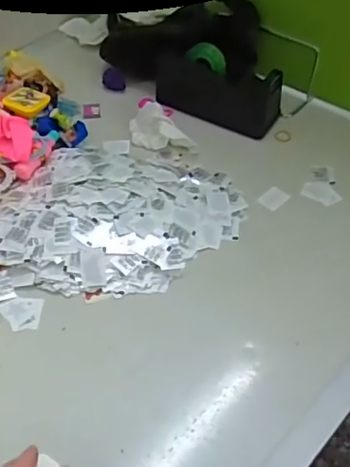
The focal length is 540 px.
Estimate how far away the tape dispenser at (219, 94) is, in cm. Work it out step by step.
Edges: (156, 89), (280, 106)
Actual span ≈ 15.3 cm
Span in the image = √((280 − 156)² + (106 − 89)²) = 125 px
Distance = focal length × actual span ÷ span in the image = 540 × 15.3 ÷ 125 = 66.1 cm
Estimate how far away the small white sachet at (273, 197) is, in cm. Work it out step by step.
Edges: (264, 207), (282, 190)
Actual span ≈ 2.6 cm
Span in the image = √((282 − 264)² + (207 − 190)²) = 25 px
Distance = focal length × actual span ÷ span in the image = 540 × 2.6 ÷ 25 = 56.2 cm
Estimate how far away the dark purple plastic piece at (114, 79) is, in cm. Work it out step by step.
Edges: (114, 67), (114, 91)
Actual span ≈ 3.2 cm
Span in the image = 91 − 67 = 24 px
Distance = focal length × actual span ÷ span in the image = 540 × 3.2 ÷ 24 = 72.0 cm
